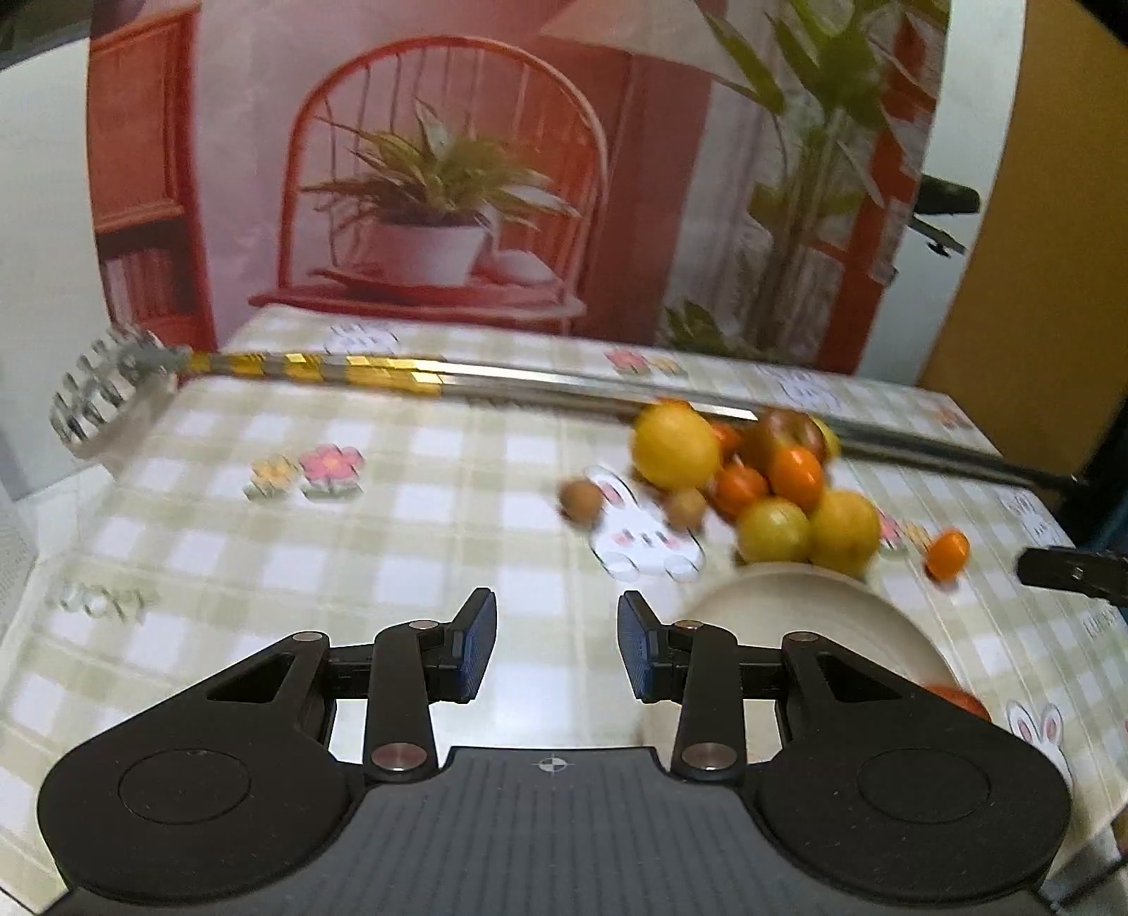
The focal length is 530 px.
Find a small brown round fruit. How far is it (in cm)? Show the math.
Pixel: (581, 500)
Edge pixels: (560, 487), (600, 513)
Size in the image = √((600 - 560)² + (513 - 487)²) = 48 px
True size ≈ 2.8 cm
Depth = focal length · true size / size in the image = 530 · 2.8 / 48 = 30.9 cm
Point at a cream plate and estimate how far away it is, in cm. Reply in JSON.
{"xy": [769, 602], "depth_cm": 27.3}
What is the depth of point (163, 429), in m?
0.332
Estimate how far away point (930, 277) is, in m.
0.898
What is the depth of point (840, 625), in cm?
27.0
